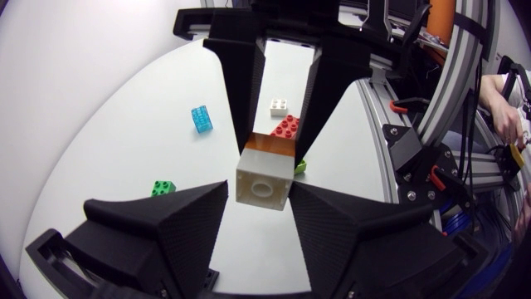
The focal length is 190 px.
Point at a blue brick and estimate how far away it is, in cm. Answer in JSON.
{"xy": [200, 113], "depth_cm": 35.0}
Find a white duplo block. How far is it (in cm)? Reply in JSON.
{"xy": [279, 104], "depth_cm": 37.5}
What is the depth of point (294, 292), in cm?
15.9
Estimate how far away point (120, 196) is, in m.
0.271
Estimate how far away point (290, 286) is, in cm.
16.5
